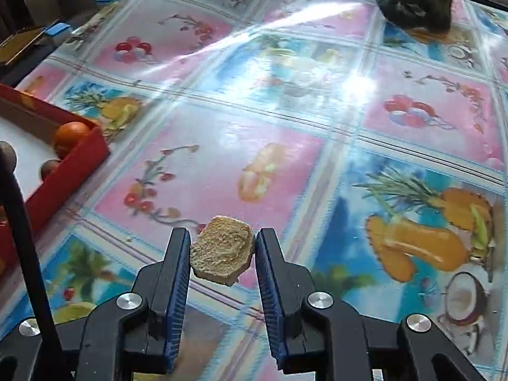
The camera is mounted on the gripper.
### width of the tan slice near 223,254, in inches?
A grasp on the tan slice near 223,254 requires a jaw opening of about 1 inch.

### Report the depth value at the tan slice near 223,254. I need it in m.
Relative to the camera, the tan slice near 223,254 sits at a depth of 0.11 meters.

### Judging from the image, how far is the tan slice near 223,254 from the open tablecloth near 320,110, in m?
The 3D distance between the tan slice near 223,254 and the open tablecloth near 320,110 comes to 0.17 meters.

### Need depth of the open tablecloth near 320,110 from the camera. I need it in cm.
In this image, the depth of the open tablecloth near 320,110 is roughly 25 centimeters.

